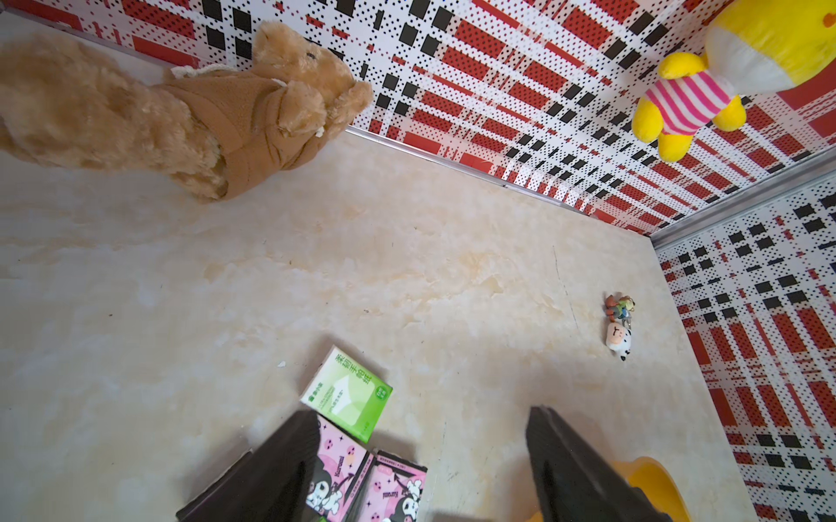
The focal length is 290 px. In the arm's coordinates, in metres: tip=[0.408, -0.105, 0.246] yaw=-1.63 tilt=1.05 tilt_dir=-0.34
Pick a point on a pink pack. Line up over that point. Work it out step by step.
Pink pack: pixel (396, 479)
Spot straight below the gripper: (314, 430)
Error right in the picture ≈ 0.074 m
Error up in the picture ≈ -0.037 m
Picture right, in the arm's axes = (cos(yaw), sin(yaw)) = (cos(-1.63), sin(-1.63)) = (-0.059, -0.998)
Picture up, in the arm's axes = (-sin(yaw), cos(yaw)) = (0.998, -0.059)
Move = error right × picture right + error up × picture up = 0.074 × (-0.059, -0.998) + (-0.037) × (0.998, -0.059) = (-0.041, -0.072) m
Target = tip + move = (0.408, -0.105) + (-0.041, -0.072) = (0.367, -0.177) m
Length of the move = √((-0.041)² + (-0.072)²) = 0.083 m
Lined up to begin with (within 0.02 m)? 0.083 ≥ 0.02, so no
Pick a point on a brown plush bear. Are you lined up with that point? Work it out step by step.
Brown plush bear: pixel (219, 127)
Spot straight below the gripper: (314, 430)
Error right in the picture ≈ -0.131 m
Error up in the picture ≈ 0.210 m
Picture right, in the arm's axes = (cos(yaw), sin(yaw)) = (cos(-1.63), sin(-1.63)) = (-0.059, -0.998)
Picture up, in the arm's axes = (-sin(yaw), cos(yaw)) = (0.998, -0.059)
Move = error right × picture right + error up × picture up = -0.131 × (-0.059, -0.998) + 0.210 × (0.998, -0.059) = (0.217, 0.118) m
Target = tip + move = (0.408, -0.105) + (0.217, 0.118) = (0.625, 0.013) m
Length of the move = √(0.217² + 0.118²) = 0.247 m
Lined up (within 0.02 m)? 0.247 ≥ 0.02, so no
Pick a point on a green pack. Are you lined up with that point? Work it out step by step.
Green pack: pixel (346, 394)
Spot straight below the gripper: (314, 430)
Error right in the picture ≈ 0.020 m
Error up in the picture ≈ 0.028 m
Picture right, in the arm's axes = (cos(yaw), sin(yaw)) = (cos(-1.63), sin(-1.63)) = (-0.059, -0.998)
Picture up, in the arm's axes = (-sin(yaw), cos(yaw)) = (0.998, -0.059)
Move = error right × picture right + error up × picture up = 0.020 × (-0.059, -0.998) + 0.028 × (0.998, -0.059) = (0.027, -0.022) m
Target = tip + move = (0.408, -0.105) + (0.027, -0.022) = (0.435, -0.127) m
Length of the move = √(0.027² + (-0.022)²) = 0.035 m
Lined up (within 0.02 m)? 0.035 ≥ 0.02, so no
